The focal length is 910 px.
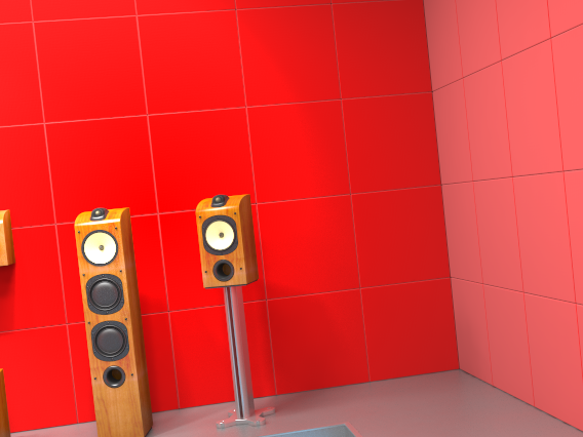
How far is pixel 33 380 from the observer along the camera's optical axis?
14.9ft

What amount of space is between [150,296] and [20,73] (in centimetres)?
127

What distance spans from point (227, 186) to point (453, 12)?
4.66 feet

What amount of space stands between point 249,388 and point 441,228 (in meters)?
1.38

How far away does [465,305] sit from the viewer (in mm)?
4659

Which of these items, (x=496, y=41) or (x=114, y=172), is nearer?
(x=496, y=41)

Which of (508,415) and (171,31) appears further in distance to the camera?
(171,31)

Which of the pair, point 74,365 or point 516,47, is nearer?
point 516,47

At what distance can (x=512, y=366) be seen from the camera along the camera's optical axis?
409 centimetres

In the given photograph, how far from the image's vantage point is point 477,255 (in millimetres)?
4395

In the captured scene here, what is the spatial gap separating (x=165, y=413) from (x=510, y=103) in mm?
2272

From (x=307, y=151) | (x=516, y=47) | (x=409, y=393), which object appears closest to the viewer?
(x=516, y=47)

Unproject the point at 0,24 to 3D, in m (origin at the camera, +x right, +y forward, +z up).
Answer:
(-1.42, 4.53, 0.95)

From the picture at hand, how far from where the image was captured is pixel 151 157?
15.2 feet

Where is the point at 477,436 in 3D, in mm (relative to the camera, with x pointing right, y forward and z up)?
(731, 3534, -857)

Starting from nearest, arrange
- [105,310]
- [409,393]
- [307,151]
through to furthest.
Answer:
[105,310] → [409,393] → [307,151]

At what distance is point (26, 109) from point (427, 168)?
2.06 m

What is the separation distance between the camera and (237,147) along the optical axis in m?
4.69

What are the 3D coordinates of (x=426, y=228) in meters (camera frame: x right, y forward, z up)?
(0.72, 4.84, -0.05)

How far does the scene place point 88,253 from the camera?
409 cm

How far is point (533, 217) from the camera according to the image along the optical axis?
3685mm

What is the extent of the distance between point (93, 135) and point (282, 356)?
147cm

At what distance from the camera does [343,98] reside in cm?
477
